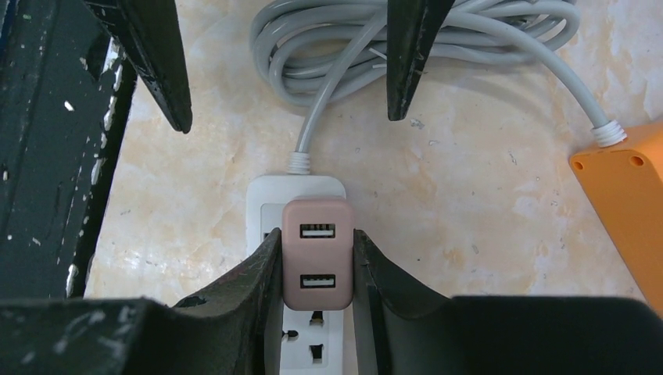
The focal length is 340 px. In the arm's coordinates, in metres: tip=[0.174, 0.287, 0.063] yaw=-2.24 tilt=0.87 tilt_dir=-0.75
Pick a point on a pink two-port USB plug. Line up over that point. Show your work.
Pink two-port USB plug: at (317, 253)
Spot straight below the gripper: (322, 236)
Error right in the image ≈ -0.004 m
Error up in the image ≈ -0.002 m
Image right, in the arm's axes = (cos(yaw), sin(yaw)) = (cos(-2.24), sin(-2.24)) = (-0.620, -0.784)
Image up, in the arm's axes = (-sin(yaw), cos(yaw)) = (0.784, -0.620)
Move = error right × image right + error up × image up = -0.004 × (-0.620, -0.784) + (-0.002) × (0.784, -0.620) = (0.001, 0.004) m
Target = tip + move = (0.174, 0.287) + (0.001, 0.004) = (0.175, 0.291) m
Distance to move = √(0.001² + 0.004²) = 0.004 m
Already lined up (within 0.02 m)? 0.004 < 0.02, so yes
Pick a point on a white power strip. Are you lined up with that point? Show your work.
White power strip: at (297, 187)
Spot straight below the gripper: (322, 236)
Error right in the image ≈ -0.011 m
Error up in the image ≈ 0.022 m
Image right, in the arm's axes = (cos(yaw), sin(yaw)) = (cos(-2.24), sin(-2.24)) = (-0.620, -0.784)
Image up, in the arm's axes = (-sin(yaw), cos(yaw)) = (0.784, -0.620)
Move = error right × image right + error up × image up = -0.011 × (-0.620, -0.784) + 0.022 × (0.784, -0.620) = (0.024, -0.005) m
Target = tip + move = (0.174, 0.287) + (0.024, -0.005) = (0.198, 0.282) m
Distance to move = √(0.024² + (-0.005)²) = 0.025 m
Lined up (within 0.02 m)? 0.025 ≥ 0.02, so no
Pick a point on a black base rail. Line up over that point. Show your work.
Black base rail: at (47, 156)
Spot straight below the gripper: (322, 236)
Error right in the image ≈ -0.151 m
Error up in the image ≈ 0.038 m
Image right, in the arm's axes = (cos(yaw), sin(yaw)) = (cos(-2.24), sin(-2.24)) = (-0.620, -0.784)
Image up, in the arm's axes = (-sin(yaw), cos(yaw)) = (0.784, -0.620)
Move = error right × image right + error up × image up = -0.151 × (-0.620, -0.784) + 0.038 × (0.784, -0.620) = (0.123, 0.095) m
Target = tip + move = (0.174, 0.287) + (0.123, 0.095) = (0.297, 0.382) m
Distance to move = √(0.123² + 0.095²) = 0.155 m
Already lined up (within 0.02 m)? 0.155 ≥ 0.02, so no
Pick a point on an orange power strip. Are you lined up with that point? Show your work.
Orange power strip: at (625, 194)
Spot straight below the gripper: (322, 236)
Error right in the image ≈ 0.171 m
Error up in the image ≈ 0.019 m
Image right, in the arm's axes = (cos(yaw), sin(yaw)) = (cos(-2.24), sin(-2.24)) = (-0.620, -0.784)
Image up, in the arm's axes = (-sin(yaw), cos(yaw)) = (0.784, -0.620)
Move = error right × image right + error up × image up = 0.171 × (-0.620, -0.784) + 0.019 × (0.784, -0.620) = (-0.091, -0.146) m
Target = tip + move = (0.174, 0.287) + (-0.091, -0.146) = (0.083, 0.141) m
Distance to move = √((-0.091)² + (-0.146)²) = 0.172 m
Lined up (within 0.02 m)? 0.172 ≥ 0.02, so no
